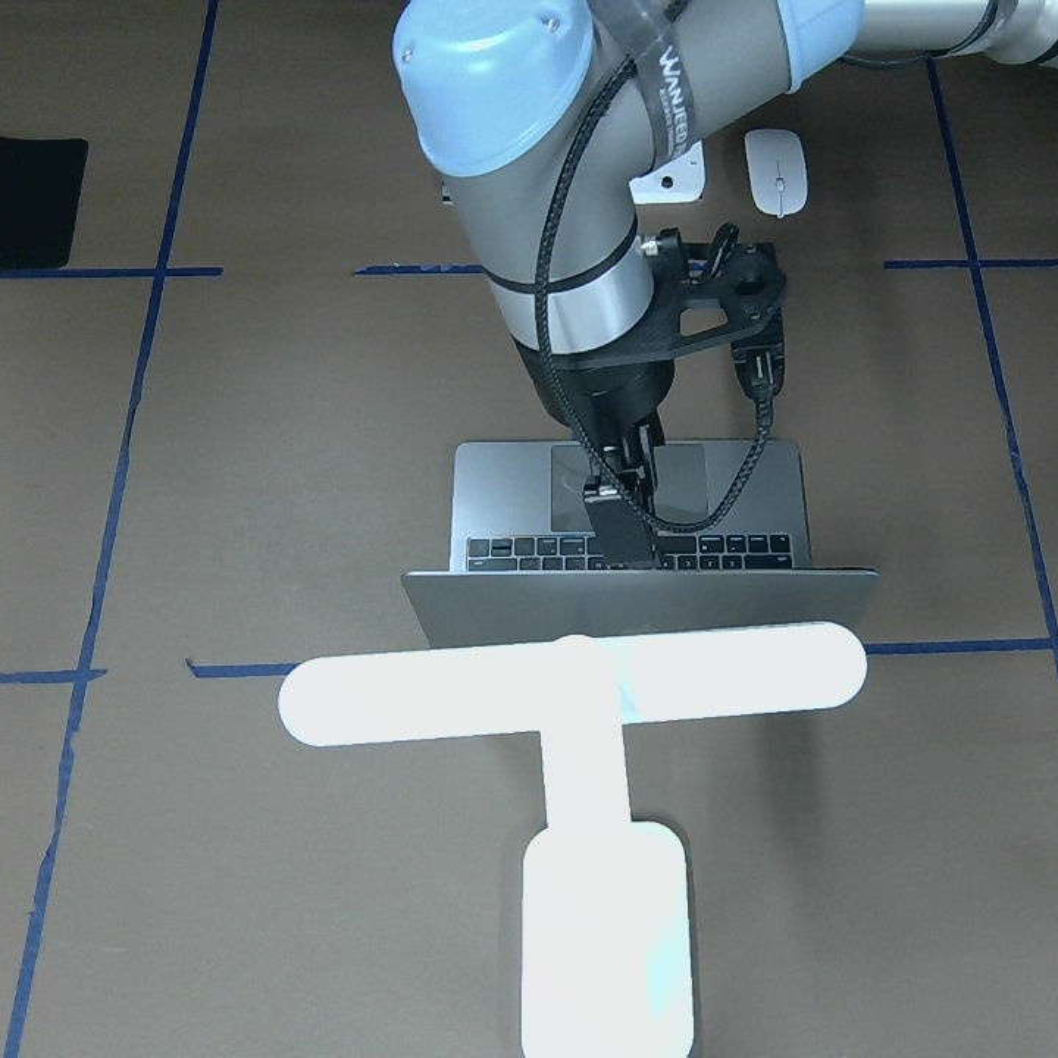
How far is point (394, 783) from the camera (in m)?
0.786
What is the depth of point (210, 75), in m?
1.077
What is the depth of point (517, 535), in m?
0.867
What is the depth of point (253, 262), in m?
0.982
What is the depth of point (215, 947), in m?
0.737
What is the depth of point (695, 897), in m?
0.758
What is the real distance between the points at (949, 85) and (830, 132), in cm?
15.9
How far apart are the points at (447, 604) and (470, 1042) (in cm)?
32.1
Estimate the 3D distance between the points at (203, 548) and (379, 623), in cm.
16.7
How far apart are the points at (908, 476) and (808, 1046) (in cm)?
47.9
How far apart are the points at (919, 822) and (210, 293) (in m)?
0.797
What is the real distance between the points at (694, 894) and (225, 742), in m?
0.383
